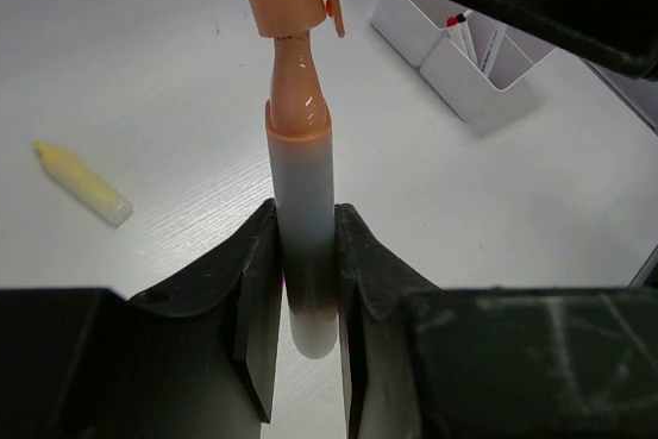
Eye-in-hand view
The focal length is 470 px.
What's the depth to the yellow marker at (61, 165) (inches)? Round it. 15 in
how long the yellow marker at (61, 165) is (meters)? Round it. 0.10 m
